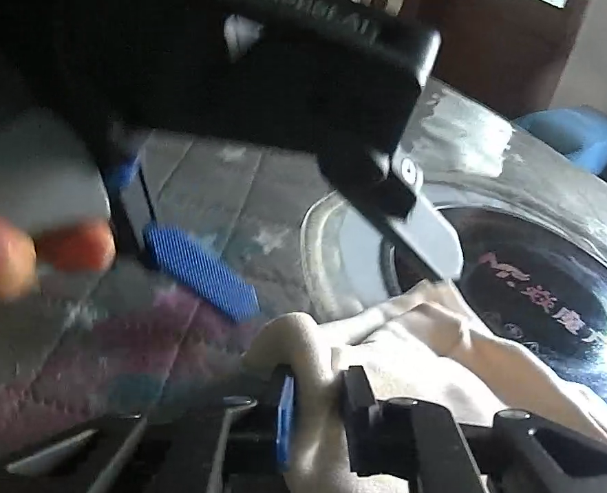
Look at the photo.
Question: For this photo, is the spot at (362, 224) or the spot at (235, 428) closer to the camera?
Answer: the spot at (235, 428)

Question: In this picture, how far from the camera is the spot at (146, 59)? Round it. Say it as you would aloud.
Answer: ten centimetres

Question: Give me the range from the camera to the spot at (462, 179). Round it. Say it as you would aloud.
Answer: forty-four centimetres

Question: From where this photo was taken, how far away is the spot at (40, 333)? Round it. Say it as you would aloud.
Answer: twenty-one centimetres

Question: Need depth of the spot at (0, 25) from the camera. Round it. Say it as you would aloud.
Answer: ten centimetres

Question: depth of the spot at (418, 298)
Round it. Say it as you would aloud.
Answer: twenty-six centimetres

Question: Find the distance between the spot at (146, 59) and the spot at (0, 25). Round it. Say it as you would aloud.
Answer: four centimetres

